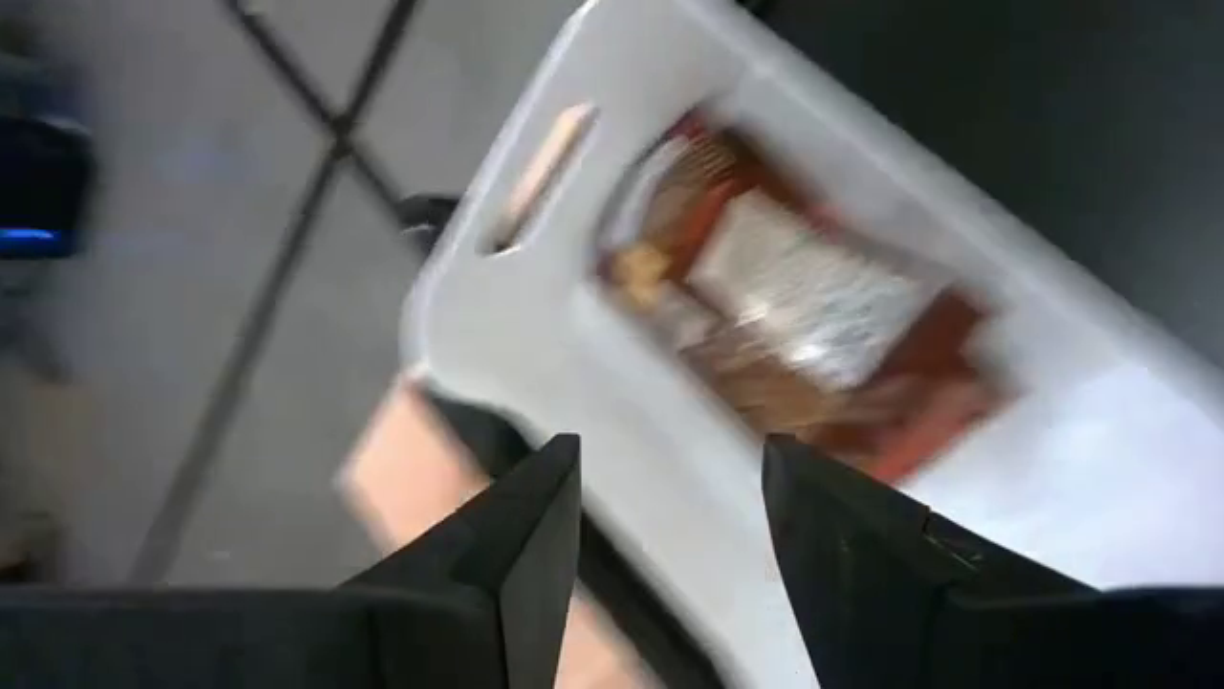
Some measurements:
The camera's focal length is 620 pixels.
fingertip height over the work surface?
131 mm
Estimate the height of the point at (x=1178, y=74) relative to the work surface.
0 mm
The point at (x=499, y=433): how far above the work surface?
19 mm
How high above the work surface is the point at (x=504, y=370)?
55 mm
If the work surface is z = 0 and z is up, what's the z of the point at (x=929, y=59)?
0 mm
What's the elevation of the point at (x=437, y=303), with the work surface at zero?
81 mm
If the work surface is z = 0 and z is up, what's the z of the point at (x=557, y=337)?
17 mm
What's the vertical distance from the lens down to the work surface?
225 mm
